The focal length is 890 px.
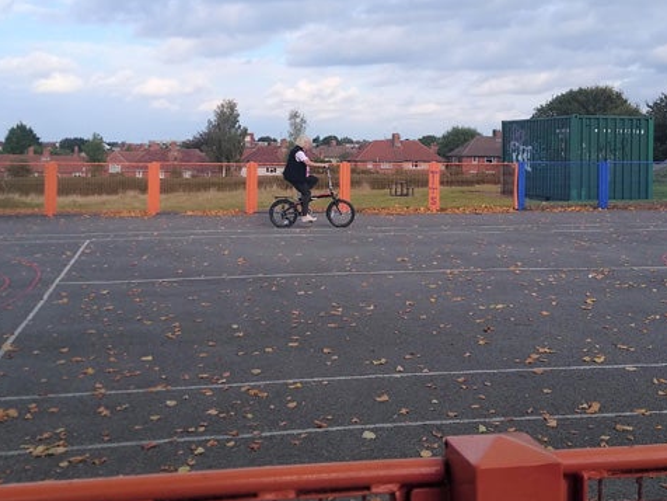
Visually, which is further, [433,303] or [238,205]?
[238,205]

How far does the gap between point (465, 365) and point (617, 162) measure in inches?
916

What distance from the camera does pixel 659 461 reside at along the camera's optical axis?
2.77 meters

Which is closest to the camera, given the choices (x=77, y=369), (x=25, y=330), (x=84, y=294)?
(x=77, y=369)

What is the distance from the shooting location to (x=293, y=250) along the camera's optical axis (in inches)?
656

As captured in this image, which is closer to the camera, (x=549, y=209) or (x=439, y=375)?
(x=439, y=375)

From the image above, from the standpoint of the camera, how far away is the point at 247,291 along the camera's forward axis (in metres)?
12.4

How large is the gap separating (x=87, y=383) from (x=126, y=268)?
683cm

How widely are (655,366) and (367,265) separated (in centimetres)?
681

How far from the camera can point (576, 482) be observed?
2.75 m

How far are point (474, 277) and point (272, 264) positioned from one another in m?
3.45

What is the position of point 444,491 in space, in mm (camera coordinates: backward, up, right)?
(-2692, -719, 333)

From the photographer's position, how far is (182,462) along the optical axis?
19.5 feet

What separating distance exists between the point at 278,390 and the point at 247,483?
5081 millimetres

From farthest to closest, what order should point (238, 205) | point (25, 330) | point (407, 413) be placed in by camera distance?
point (238, 205) > point (25, 330) > point (407, 413)

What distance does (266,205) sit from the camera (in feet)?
84.7

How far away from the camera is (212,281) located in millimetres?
13225

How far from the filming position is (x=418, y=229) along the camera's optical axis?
67.7 ft

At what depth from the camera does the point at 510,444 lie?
259 cm

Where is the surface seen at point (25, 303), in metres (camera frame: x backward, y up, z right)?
(-11.60, -0.69, -4.01)

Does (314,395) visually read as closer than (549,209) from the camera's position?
Yes

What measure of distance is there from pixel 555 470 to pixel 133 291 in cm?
1051

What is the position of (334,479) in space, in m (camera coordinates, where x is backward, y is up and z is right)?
(-2.62, -0.66, 0.00)
